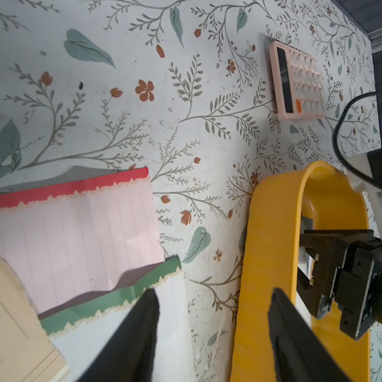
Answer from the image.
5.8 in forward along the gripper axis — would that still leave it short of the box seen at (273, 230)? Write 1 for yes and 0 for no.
0

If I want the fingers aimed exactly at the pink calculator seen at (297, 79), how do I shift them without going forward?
4.3 in to the right; 1.2 in up

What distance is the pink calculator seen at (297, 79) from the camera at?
12.5 in

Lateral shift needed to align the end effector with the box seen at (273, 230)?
2.1 in to the right

